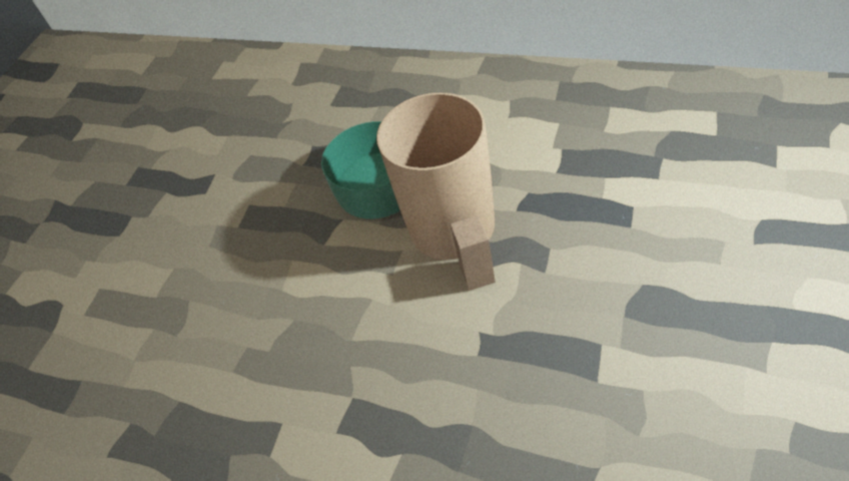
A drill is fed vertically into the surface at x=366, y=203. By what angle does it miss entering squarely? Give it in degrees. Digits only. 88
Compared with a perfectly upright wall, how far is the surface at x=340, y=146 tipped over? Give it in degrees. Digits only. 1
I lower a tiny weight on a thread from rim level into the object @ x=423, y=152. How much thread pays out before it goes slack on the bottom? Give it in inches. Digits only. 6
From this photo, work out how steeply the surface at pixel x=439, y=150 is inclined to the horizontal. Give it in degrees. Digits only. 88
